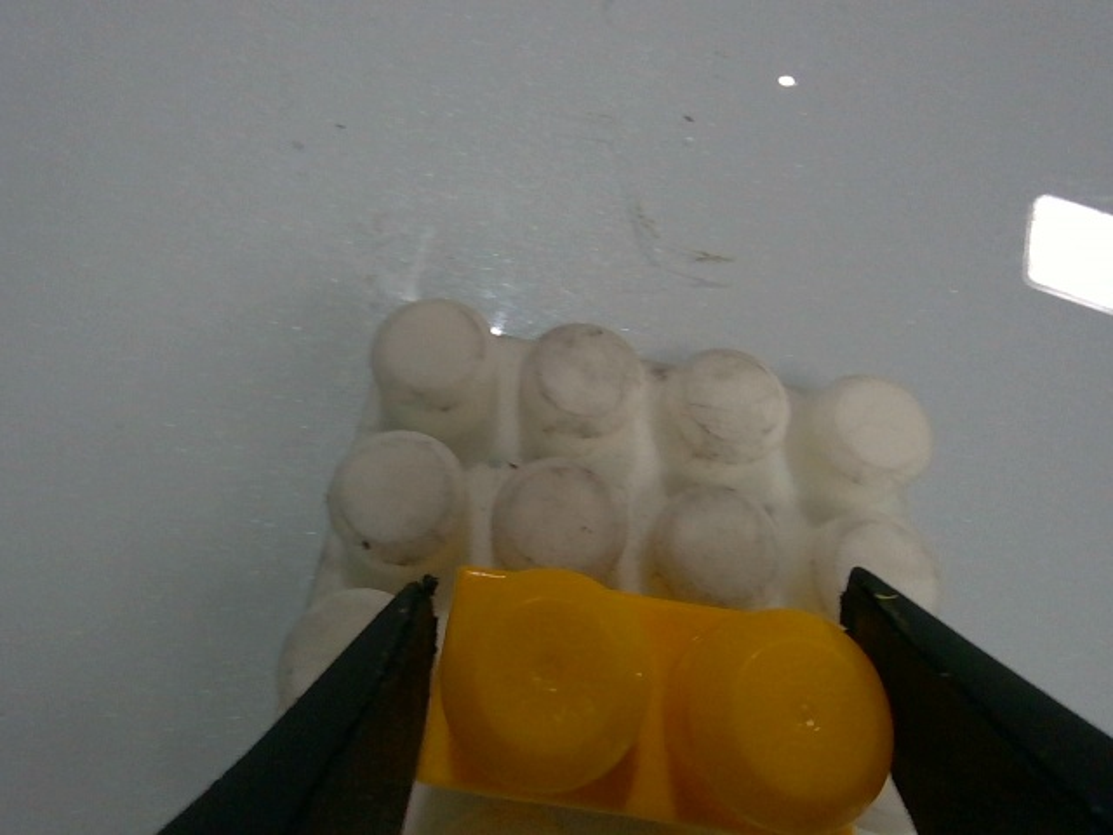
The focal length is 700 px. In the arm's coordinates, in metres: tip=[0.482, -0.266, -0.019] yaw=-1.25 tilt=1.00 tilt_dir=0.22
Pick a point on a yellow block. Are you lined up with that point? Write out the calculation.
Yellow block: at (653, 696)
Going straight down, the gripper lands at: (553, 639)
Offset right in the picture ≈ 0.003 m
Offset up in the picture ≈ -0.018 m
Picture right, in the arm's axes = (cos(yaw), sin(yaw)) = (cos(-1.25), sin(-1.25)) = (0.315, -0.949)
Picture up, in the arm's axes = (-sin(yaw), cos(yaw)) = (0.949, 0.315)
Move = offset right × picture right + offset up × picture up = 0.003 × (0.315, -0.949) + (-0.018) × (0.949, 0.315) = (-0.016, -0.009) m
Goal = tip + move = (0.482, -0.266) + (-0.016, -0.009) = (0.466, -0.275) m
Distance to move = √((-0.016)² + (-0.009)²) = 0.018 m
Lined up (within 0.02 m)? 0.018 < 0.02, so yes
